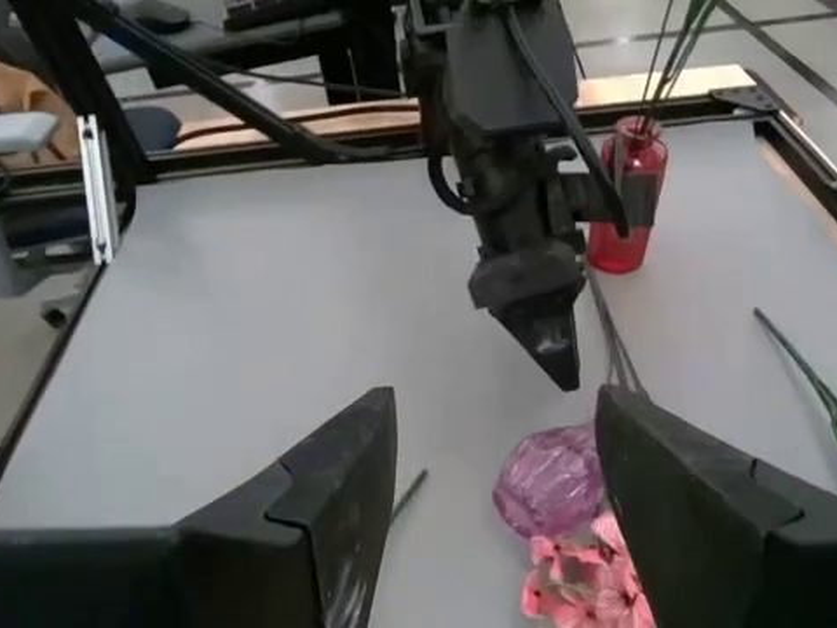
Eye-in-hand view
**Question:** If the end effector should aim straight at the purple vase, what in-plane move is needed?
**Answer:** Correction is 0.051 meters to the right and 0.147 meters down.

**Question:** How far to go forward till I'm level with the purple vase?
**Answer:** Roughly 0.179 meters.

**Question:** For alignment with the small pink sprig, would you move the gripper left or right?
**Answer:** It's right for the small pink sprig.

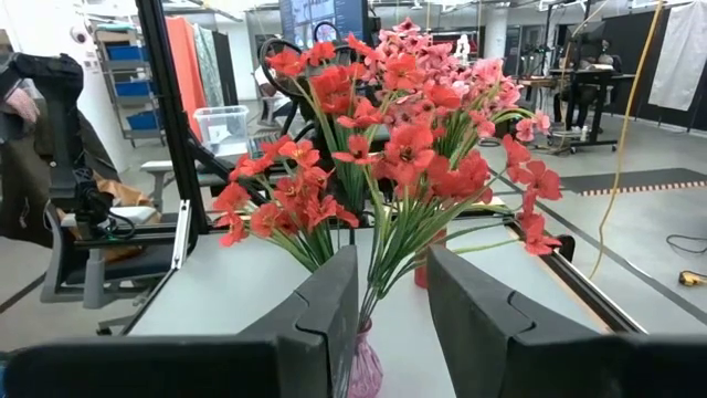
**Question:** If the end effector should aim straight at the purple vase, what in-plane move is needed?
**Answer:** Correction is 0.002 meters to the left and 0.270 meters down.

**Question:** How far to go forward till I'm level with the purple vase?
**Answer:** Roughly 0.218 meters.

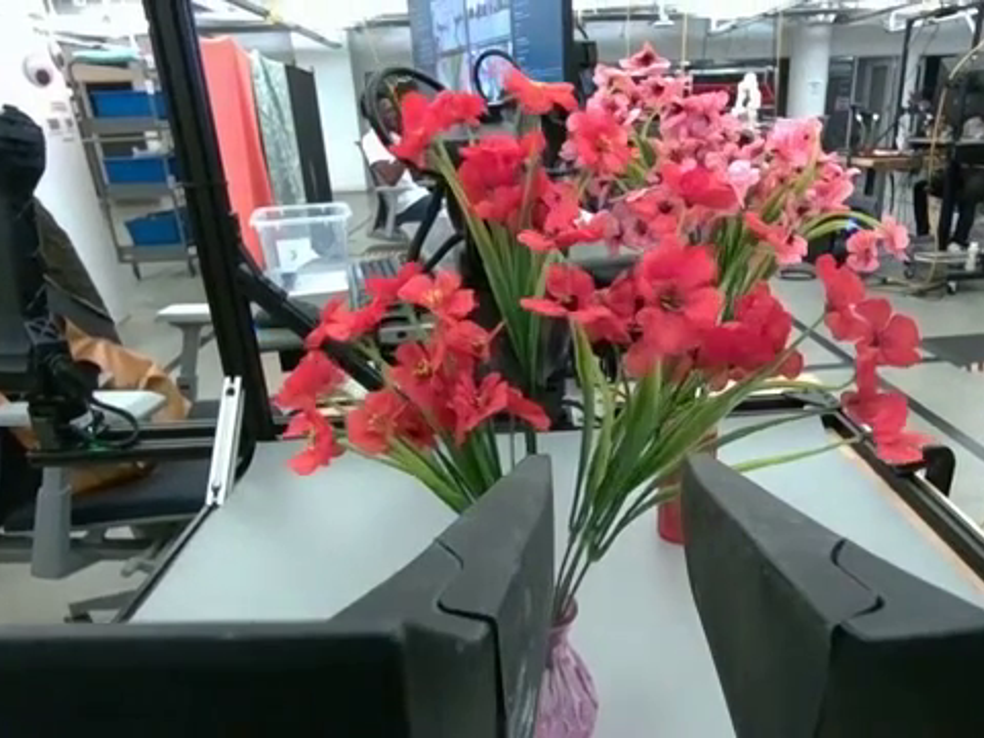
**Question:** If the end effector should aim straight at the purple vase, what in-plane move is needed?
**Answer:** Correction is 0.004 meters to the left and 0.278 meters down.

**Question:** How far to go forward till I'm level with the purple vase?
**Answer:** Roughly 0.213 meters.

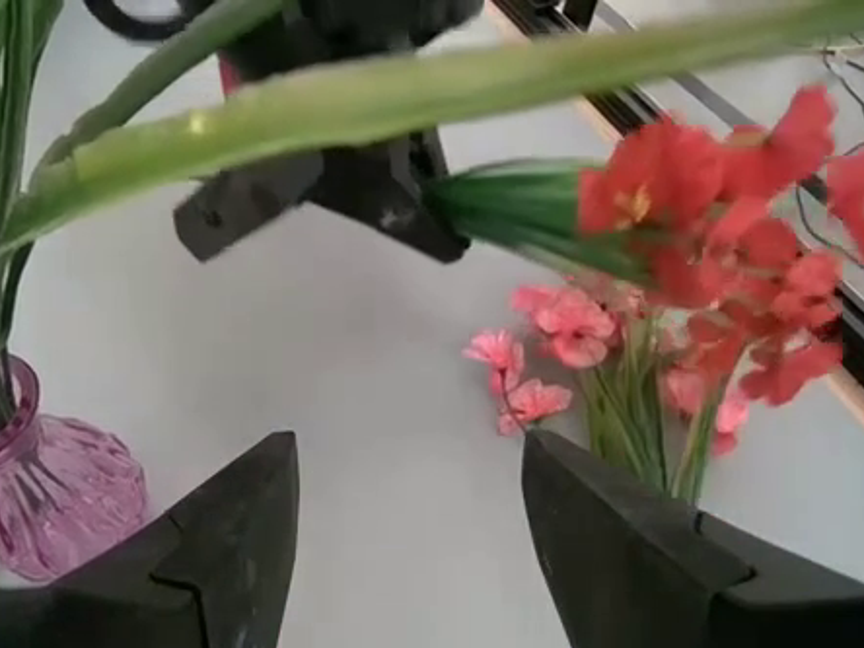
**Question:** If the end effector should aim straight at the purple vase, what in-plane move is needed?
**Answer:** Correction is 0.110 meters to the left and 0.066 meters down.

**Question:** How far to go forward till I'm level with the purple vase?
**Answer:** Roughly 0.084 meters.

